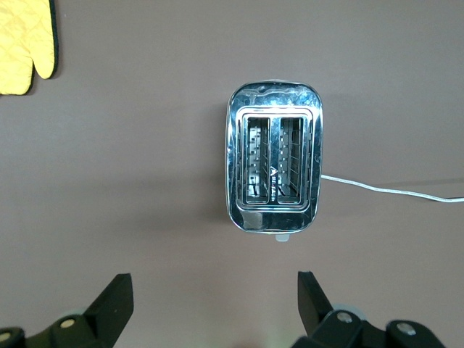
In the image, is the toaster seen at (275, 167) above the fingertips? yes
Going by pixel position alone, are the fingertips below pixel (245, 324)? no
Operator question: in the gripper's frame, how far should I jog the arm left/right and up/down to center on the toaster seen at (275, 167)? right 0.082 m, then up 0.038 m
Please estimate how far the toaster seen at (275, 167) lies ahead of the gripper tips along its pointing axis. 0.301 m
